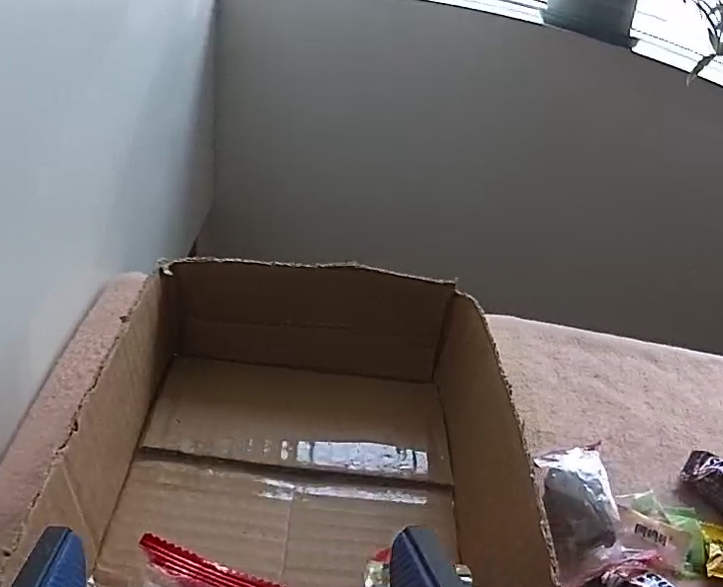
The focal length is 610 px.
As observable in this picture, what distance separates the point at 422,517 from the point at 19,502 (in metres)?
0.19

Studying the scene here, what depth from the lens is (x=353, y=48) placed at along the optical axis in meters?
0.74

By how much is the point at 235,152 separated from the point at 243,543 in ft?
2.14

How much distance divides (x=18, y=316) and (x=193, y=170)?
17.23 inches

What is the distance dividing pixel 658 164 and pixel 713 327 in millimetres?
332

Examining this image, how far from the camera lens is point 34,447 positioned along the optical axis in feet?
0.87

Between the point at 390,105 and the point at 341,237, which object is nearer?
the point at 390,105

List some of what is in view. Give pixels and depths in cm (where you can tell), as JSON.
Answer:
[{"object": "round jelly cup", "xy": [378, 577]}, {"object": "dark plum packet", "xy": [578, 504], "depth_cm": 25.5}, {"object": "open cardboard box", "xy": [504, 414], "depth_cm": 24.8}]

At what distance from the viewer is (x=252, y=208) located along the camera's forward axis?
0.84 m

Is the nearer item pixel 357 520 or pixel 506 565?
pixel 506 565

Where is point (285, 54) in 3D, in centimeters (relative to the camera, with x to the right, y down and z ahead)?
(-8.6, -30.9, 74.0)

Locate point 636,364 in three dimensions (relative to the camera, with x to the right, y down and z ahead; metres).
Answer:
(0.202, 0.044, 0.411)

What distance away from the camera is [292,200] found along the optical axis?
2.760ft

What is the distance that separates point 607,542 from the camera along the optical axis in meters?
0.24

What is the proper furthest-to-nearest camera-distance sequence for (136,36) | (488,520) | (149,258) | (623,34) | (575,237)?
(575,237) → (623,34) → (149,258) → (136,36) → (488,520)

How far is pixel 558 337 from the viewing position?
421mm

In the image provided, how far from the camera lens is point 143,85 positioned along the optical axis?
46.3 centimetres

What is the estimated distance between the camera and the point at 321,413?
12.26 inches
